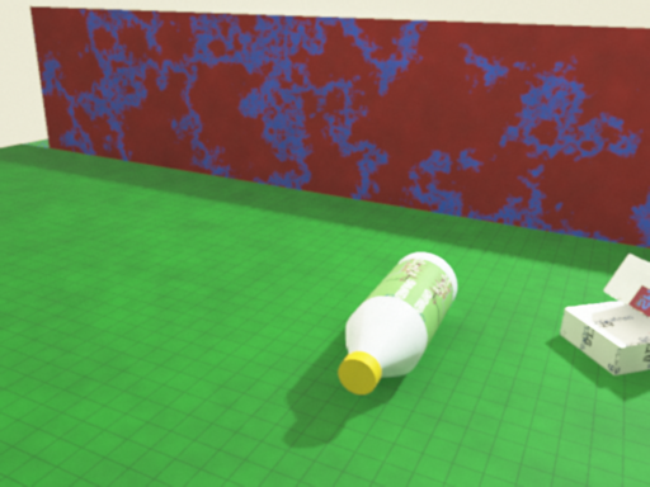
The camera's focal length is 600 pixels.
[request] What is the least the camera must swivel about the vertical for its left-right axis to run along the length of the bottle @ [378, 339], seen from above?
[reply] 66 degrees.
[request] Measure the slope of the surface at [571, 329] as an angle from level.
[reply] 90 degrees.
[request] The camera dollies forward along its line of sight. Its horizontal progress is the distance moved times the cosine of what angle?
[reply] 21 degrees.
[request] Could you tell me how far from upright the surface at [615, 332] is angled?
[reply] 89 degrees.
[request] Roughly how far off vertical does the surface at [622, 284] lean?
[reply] 31 degrees.
